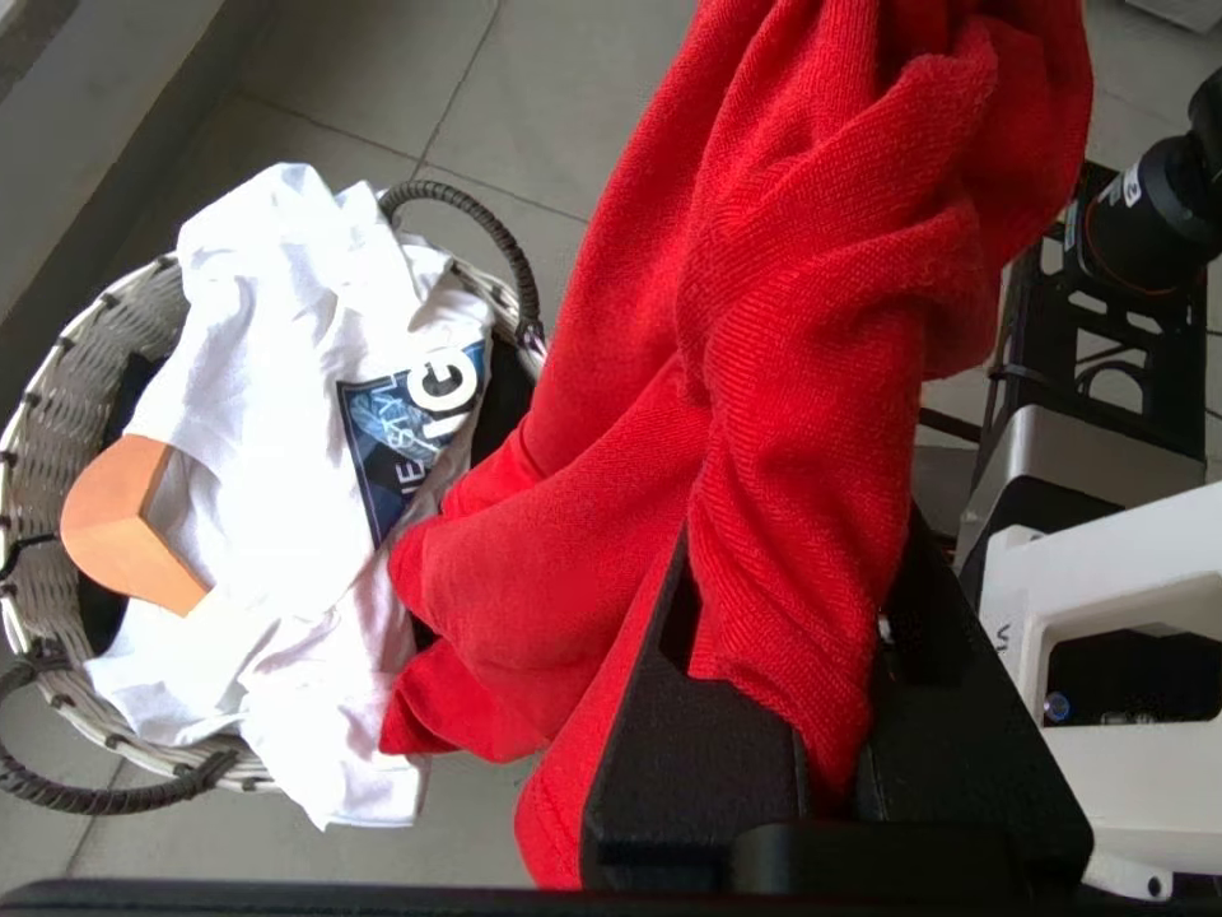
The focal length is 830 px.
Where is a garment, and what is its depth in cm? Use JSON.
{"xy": [313, 392], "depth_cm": 54.6}
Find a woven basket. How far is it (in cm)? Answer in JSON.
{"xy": [133, 320], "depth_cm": 56.3}
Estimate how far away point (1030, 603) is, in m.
0.465
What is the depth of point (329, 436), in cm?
54.0
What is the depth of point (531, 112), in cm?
107.8
